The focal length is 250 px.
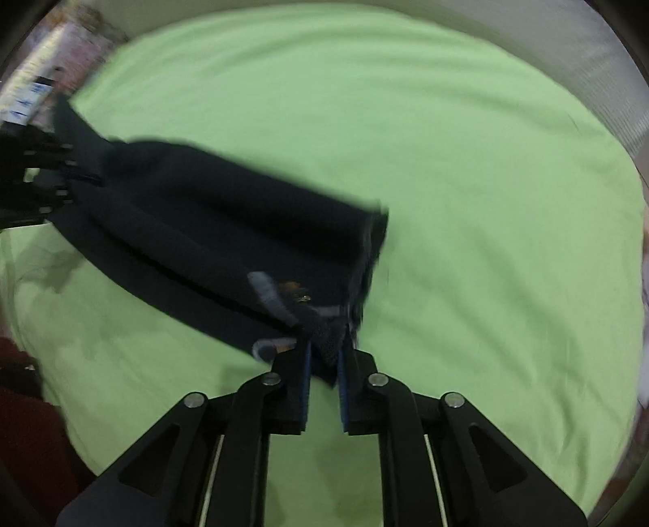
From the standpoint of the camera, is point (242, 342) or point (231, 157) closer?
point (242, 342)

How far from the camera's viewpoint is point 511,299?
0.12 metres

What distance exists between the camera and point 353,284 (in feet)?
0.41

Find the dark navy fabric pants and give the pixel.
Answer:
[211, 227]

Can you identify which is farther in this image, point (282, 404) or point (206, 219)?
point (206, 219)

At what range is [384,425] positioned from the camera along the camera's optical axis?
6.0 centimetres

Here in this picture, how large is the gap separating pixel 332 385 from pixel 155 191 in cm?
17.4

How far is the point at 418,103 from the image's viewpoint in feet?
0.55

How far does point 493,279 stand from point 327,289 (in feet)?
0.32

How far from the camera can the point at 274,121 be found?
181mm

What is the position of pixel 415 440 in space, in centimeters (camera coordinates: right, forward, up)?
(2.4, 5.0, -4.4)

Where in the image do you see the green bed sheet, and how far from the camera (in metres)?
[467,162], 0.146 metres

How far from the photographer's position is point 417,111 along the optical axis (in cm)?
16.4

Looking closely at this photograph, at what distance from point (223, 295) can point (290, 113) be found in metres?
0.16

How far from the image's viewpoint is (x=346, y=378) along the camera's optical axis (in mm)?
81

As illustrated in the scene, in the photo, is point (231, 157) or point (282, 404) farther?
point (231, 157)

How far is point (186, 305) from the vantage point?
130 millimetres

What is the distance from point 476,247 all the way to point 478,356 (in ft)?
0.21

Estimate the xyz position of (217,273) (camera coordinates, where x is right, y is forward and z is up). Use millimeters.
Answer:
(-54, 121, -3)
